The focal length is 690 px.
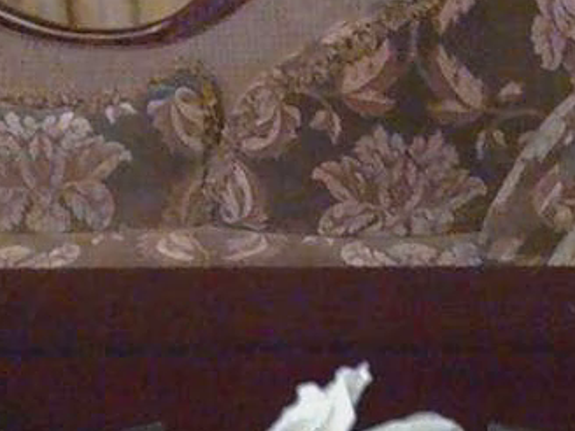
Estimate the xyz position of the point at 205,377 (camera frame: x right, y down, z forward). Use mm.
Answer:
(-34, 67, 280)

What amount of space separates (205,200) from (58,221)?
0.890ft

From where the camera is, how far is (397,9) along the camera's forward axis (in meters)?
1.210

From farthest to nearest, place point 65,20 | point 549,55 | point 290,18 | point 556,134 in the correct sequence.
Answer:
1. point 65,20
2. point 290,18
3. point 549,55
4. point 556,134

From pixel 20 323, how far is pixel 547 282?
0.259 metres

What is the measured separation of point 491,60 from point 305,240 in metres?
0.445

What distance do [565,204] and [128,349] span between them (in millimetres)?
765

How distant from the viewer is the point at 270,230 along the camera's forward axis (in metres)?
1.259

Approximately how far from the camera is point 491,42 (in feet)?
3.906

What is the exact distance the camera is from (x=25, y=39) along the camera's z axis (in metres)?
1.439

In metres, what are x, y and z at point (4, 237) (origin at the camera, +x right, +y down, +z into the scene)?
(-0.514, 0.041, 1.250)

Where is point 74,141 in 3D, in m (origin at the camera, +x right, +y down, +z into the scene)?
(-0.387, -0.134, 1.269)

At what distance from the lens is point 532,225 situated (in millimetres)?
958

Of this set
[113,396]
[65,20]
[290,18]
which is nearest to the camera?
[113,396]

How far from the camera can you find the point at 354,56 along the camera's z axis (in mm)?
1226

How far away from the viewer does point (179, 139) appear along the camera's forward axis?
1286 mm

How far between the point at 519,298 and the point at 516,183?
29.10 inches

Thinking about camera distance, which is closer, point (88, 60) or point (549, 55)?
point (549, 55)

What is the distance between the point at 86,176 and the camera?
4.145 ft

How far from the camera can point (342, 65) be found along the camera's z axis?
4.036 ft

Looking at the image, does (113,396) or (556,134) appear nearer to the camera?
(113,396)

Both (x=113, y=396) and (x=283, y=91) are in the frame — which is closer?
(x=113, y=396)

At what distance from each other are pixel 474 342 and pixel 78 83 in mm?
1203
